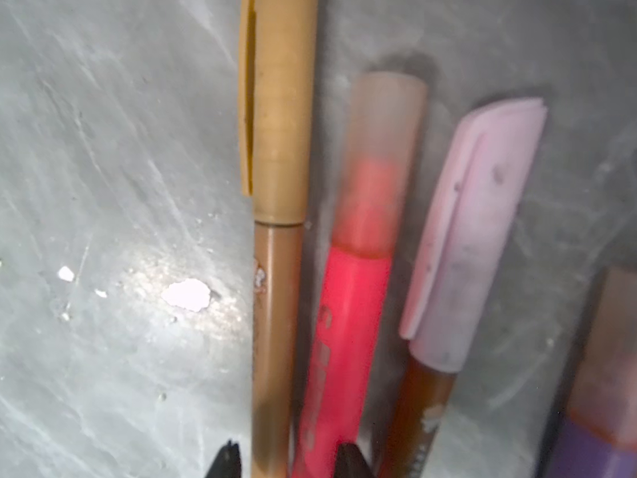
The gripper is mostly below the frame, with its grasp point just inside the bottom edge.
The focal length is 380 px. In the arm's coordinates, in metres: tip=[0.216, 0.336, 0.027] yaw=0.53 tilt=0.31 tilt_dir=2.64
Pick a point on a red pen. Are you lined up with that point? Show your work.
Red pen: pixel (334, 369)
Going straight down, the gripper lands at: (283, 449)
Error right in the picture ≈ 0.013 m
Error up in the picture ≈ 0.024 m
Picture right, in the arm's axes = (cos(yaw), sin(yaw)) = (cos(0.53), sin(0.53)) = (0.863, 0.506)
Picture up, in the arm's axes = (-sin(yaw), cos(yaw)) = (-0.506, 0.863)
Move = error right × picture right + error up × picture up = 0.013 × (0.863, 0.506) + 0.024 × (-0.506, 0.863) = (-0.001, 0.027) m
Goal = tip + move = (0.216, 0.336) + (-0.001, 0.027) = (0.215, 0.363) m
Distance to move = √((-0.001)² + 0.027²) = 0.027 m
Lined up (within 0.02 m)? 0.027 ≥ 0.02, so no
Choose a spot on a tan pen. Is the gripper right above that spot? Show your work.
Tan pen: pixel (277, 45)
Going straight down, the gripper lands at: (283, 449)
Error right in the picture ≈ -0.001 m
Error up in the picture ≈ 0.090 m
Picture right, in the arm's axes = (cos(yaw), sin(yaw)) = (cos(0.53), sin(0.53)) = (0.863, 0.506)
Picture up, in the arm's axes = (-sin(yaw), cos(yaw)) = (-0.506, 0.863)
Move = error right × picture right + error up × picture up = -0.001 × (0.863, 0.506) + 0.090 × (-0.506, 0.863) = (-0.046, 0.077) m
Goal = tip + move = (0.216, 0.336) + (-0.046, 0.077) = (0.170, 0.413) m
Distance to move = √((-0.046)² + 0.077²) = 0.090 m
Lined up (within 0.02 m)? 0.090 ≥ 0.02, so no
